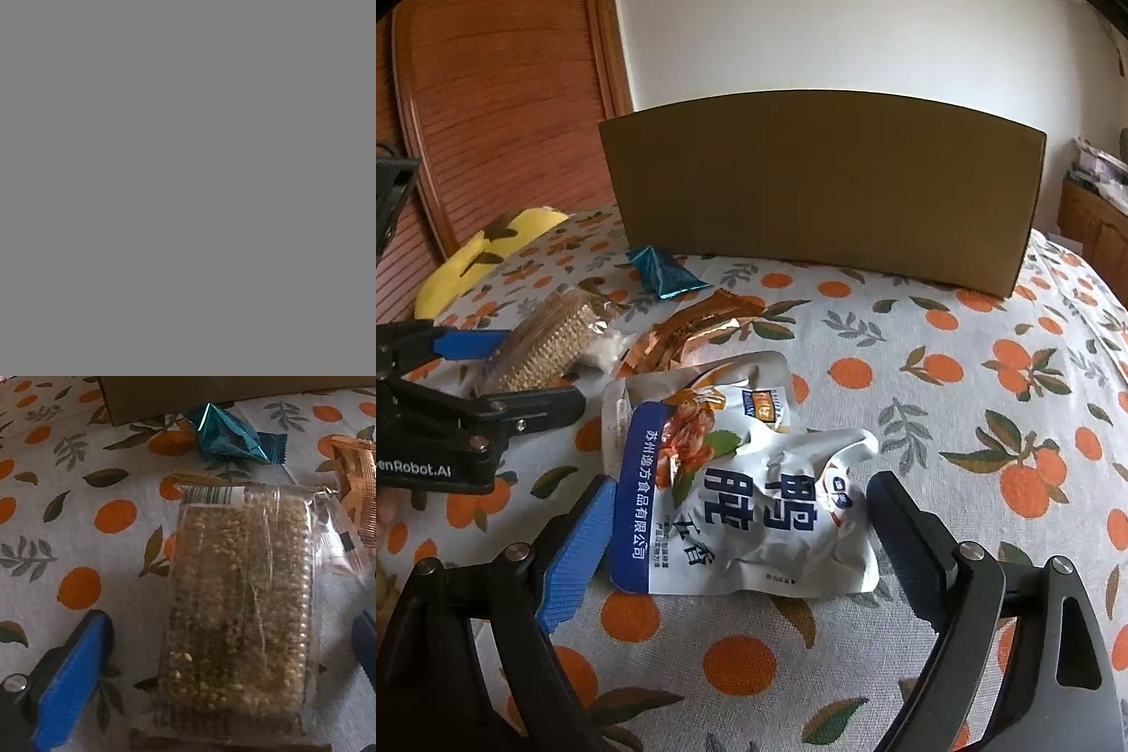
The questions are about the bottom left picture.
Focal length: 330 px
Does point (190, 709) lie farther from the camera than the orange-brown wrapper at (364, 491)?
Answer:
nope
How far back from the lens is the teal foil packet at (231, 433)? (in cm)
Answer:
15.1 centimetres
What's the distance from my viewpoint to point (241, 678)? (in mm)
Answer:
87 millimetres
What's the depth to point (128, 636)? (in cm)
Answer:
12.2 centimetres
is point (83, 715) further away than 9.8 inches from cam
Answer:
nope
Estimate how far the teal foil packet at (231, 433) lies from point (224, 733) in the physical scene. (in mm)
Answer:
131 millimetres
